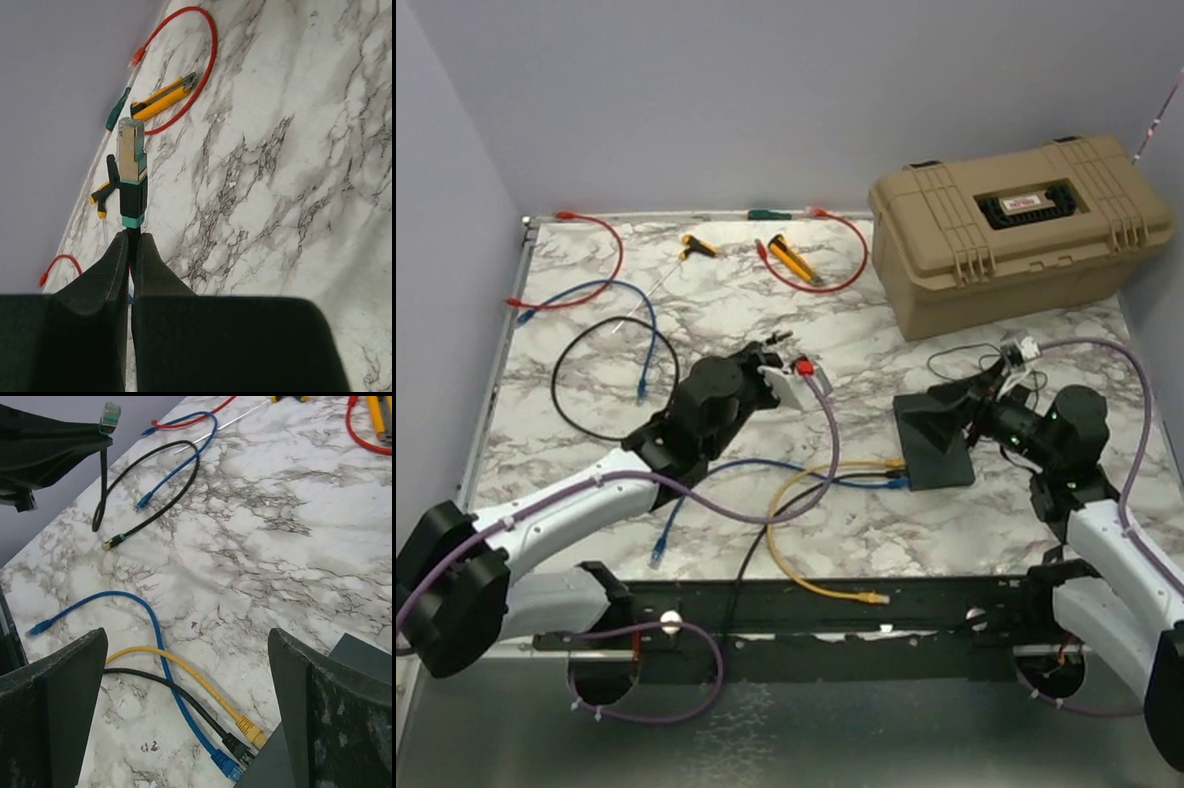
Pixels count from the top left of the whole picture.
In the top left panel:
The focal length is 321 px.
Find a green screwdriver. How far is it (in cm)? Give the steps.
Pixel: (116, 109)
Opposite edges: (107, 130), (129, 86)
Apparent size = √((129 − 107)² + (130 − 86)²) = 49 px
Real size ≈ 8.9 cm
Distance from the camera = focal length × real size ÷ apparent size = 321 × 8.9 ÷ 49 = 58.3 cm
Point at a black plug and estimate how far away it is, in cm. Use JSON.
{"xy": [131, 172], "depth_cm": 12.2}
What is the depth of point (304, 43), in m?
0.32
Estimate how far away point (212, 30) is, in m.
0.42
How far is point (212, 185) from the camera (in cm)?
37.6
